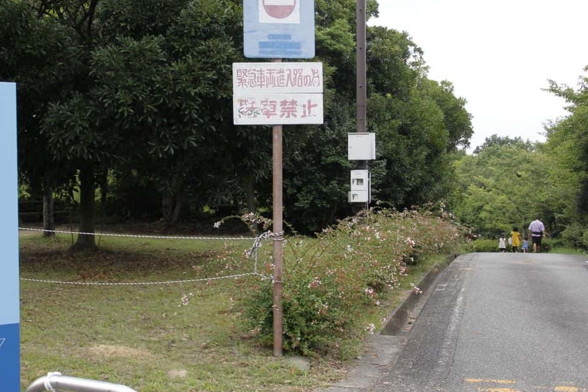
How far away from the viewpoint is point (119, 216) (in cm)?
2823

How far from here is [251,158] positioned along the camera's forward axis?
11.8 meters

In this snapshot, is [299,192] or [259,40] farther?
[299,192]

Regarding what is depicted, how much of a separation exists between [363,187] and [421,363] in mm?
6117

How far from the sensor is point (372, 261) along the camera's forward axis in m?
8.73

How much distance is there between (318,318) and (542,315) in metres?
4.38

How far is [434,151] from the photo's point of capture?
2973 cm

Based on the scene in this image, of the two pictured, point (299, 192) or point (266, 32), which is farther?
point (299, 192)

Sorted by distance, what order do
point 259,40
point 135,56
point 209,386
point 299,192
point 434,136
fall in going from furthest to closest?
point 434,136 → point 299,192 → point 135,56 → point 259,40 → point 209,386

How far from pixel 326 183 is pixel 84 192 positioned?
37.6ft

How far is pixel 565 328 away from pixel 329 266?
3.46 metres

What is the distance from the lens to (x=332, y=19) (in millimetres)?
25249

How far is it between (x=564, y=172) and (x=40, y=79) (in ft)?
88.9

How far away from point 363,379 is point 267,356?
0.93 meters

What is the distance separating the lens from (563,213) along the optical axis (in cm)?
3537

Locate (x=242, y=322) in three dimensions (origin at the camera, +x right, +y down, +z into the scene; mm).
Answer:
(-530, 1305, 6686)

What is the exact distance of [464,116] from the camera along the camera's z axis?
42676mm

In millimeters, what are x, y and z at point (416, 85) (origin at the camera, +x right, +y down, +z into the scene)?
(6053, -5470, 31884)

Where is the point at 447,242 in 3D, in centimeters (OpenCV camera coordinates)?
(370, 112, 1570)

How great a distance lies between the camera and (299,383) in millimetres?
5553

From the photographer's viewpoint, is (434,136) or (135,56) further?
(434,136)

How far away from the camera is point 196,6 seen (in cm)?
1059

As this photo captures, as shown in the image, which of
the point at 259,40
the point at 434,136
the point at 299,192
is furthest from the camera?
the point at 434,136
